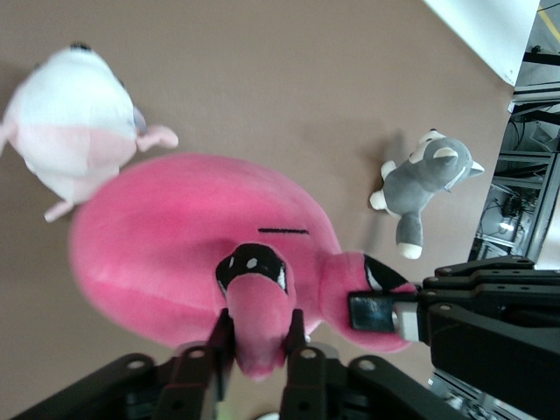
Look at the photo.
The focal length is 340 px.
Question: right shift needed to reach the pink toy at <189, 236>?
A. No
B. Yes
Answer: A. No

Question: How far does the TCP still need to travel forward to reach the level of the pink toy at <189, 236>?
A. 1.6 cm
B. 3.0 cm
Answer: B. 3.0 cm

